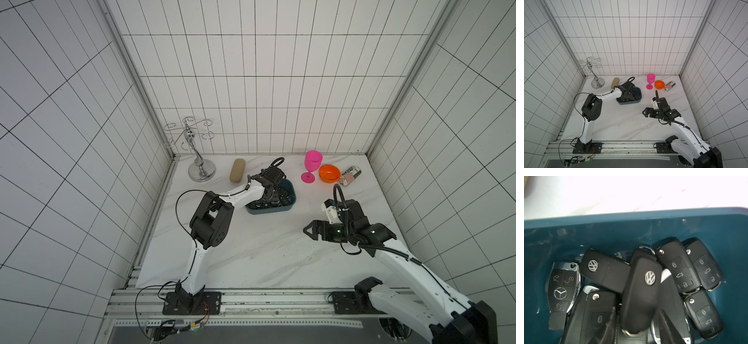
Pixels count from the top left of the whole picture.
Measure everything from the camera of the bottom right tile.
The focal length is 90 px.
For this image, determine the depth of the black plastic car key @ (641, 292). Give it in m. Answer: 0.084 metres
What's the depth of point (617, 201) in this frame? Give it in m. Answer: 0.124 metres
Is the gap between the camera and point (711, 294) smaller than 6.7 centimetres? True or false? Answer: False
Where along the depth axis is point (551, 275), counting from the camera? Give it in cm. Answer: 9.3 centimetres
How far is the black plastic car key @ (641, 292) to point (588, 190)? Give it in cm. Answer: 13.4 centimetres
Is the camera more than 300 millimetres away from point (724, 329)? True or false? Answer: False
